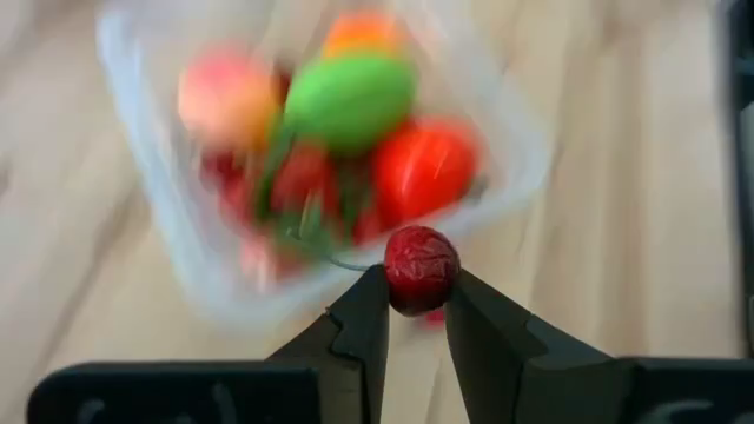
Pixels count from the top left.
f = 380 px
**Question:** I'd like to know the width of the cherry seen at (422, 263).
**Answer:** 0.8 inches

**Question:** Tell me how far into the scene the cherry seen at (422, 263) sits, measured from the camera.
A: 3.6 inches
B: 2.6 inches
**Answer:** A

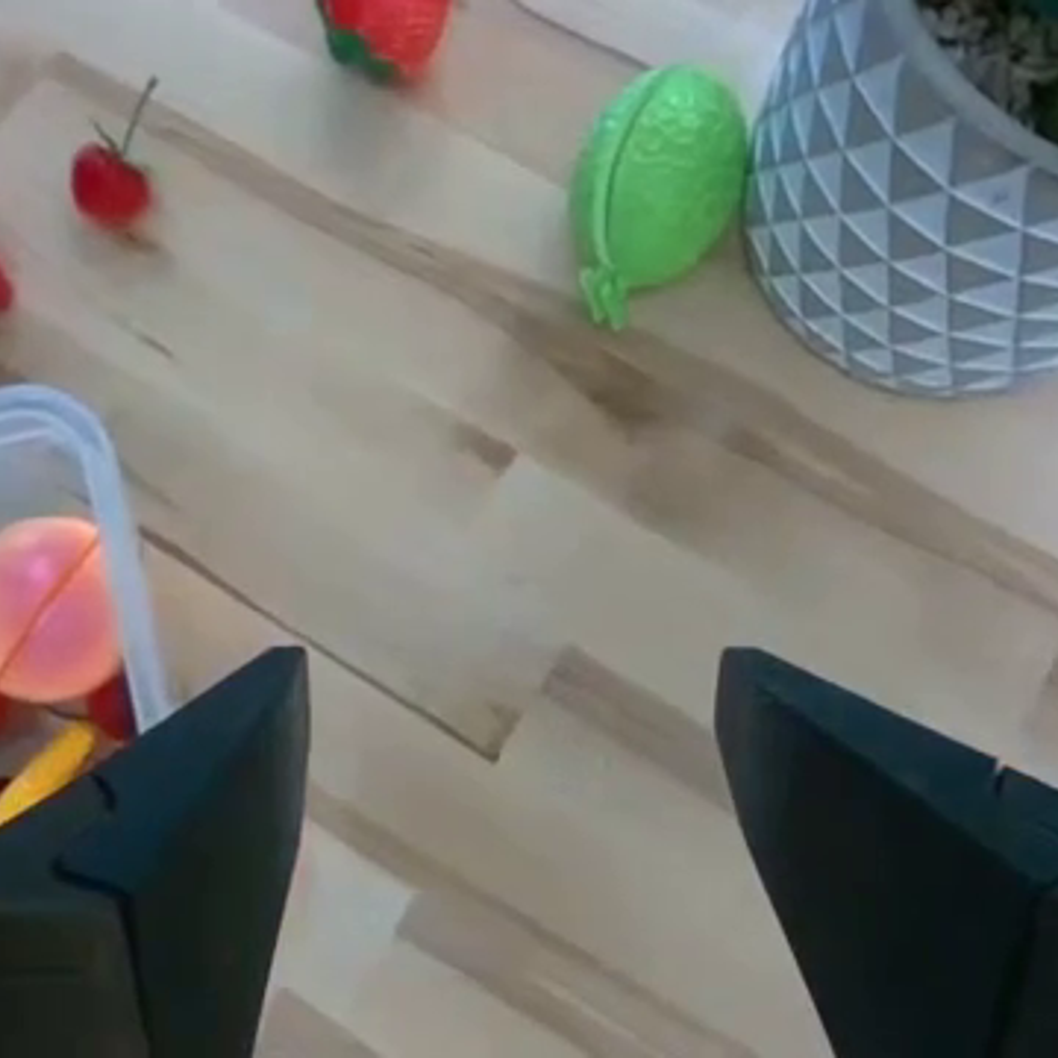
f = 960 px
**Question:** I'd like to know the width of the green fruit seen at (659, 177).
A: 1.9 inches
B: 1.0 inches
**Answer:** A

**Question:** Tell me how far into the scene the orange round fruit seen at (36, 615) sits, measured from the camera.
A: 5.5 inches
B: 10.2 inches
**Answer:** B

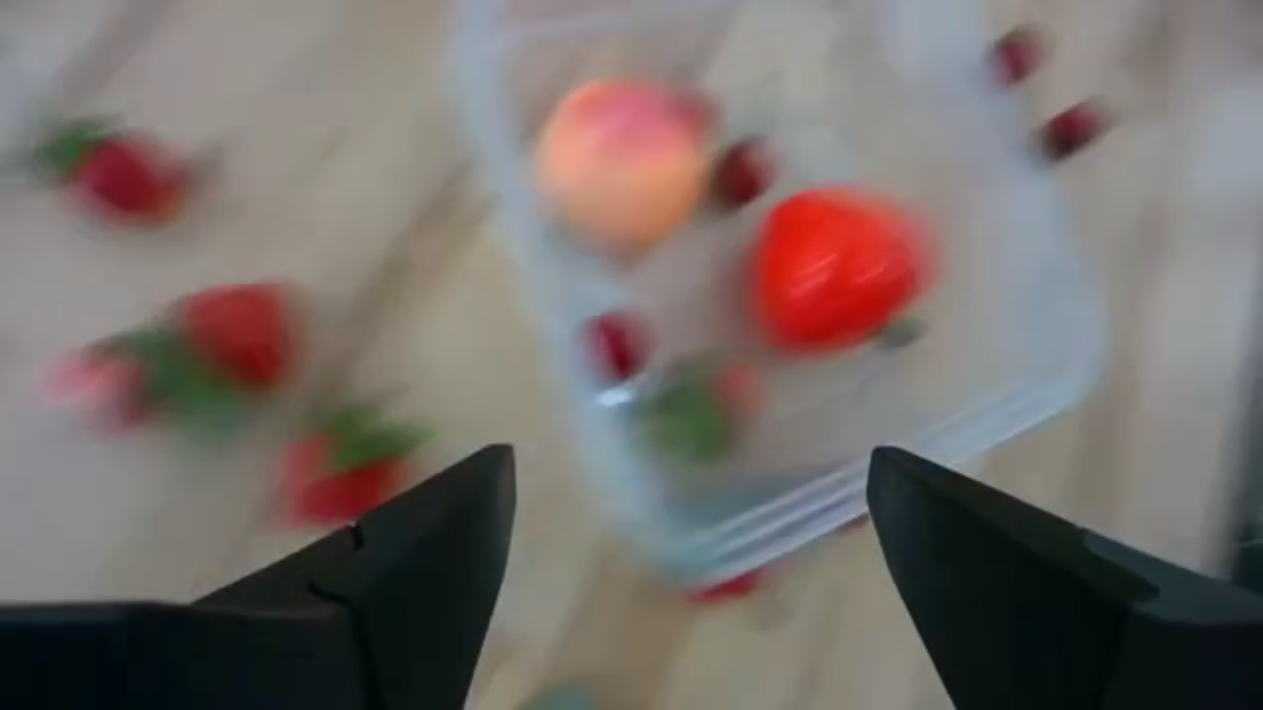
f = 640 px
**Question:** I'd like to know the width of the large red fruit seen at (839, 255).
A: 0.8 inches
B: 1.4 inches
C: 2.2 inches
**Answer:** C

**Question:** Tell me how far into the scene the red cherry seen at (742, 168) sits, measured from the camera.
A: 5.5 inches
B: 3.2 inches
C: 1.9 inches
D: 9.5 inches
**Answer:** D

